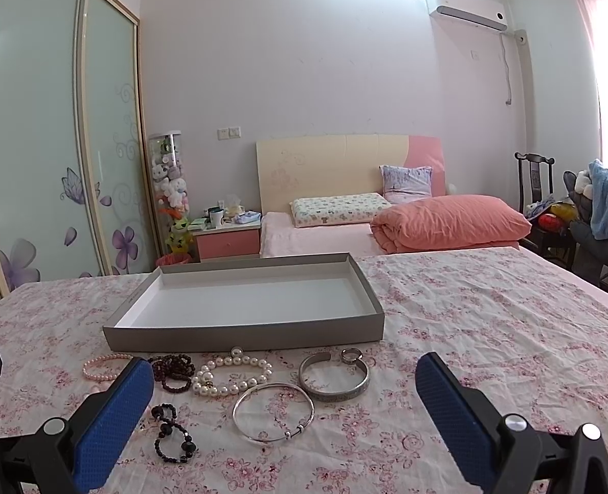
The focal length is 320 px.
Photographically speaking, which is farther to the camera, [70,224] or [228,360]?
[70,224]

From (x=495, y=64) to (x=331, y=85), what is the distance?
169.9cm

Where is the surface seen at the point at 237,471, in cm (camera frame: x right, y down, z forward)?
(-4.5, 15.7, 17.8)

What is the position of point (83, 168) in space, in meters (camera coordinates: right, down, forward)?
(-1.172, -0.446, 1.360)

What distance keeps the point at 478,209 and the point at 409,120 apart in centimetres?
135.2

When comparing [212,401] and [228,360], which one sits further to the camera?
[228,360]

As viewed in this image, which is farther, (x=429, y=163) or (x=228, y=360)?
(x=429, y=163)

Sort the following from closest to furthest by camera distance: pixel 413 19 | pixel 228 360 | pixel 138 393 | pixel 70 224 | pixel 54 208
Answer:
pixel 138 393
pixel 228 360
pixel 54 208
pixel 70 224
pixel 413 19

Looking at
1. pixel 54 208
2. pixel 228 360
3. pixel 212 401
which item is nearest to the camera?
pixel 212 401

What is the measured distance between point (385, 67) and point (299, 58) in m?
0.681

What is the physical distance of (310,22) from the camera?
2031 mm

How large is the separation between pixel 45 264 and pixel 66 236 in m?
0.217

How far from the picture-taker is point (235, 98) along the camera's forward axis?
215.6cm

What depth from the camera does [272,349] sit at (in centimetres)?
32.3

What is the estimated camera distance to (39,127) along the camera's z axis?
0.974 metres

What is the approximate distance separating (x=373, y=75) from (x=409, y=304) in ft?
7.665

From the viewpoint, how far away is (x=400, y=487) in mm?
157

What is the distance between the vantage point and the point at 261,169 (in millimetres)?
2252

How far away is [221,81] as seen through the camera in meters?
2.103

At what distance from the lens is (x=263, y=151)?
2229mm

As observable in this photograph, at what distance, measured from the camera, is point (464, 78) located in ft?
7.376

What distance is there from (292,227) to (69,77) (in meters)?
1.621

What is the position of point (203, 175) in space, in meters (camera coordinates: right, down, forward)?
(-0.756, -0.556, 2.286)
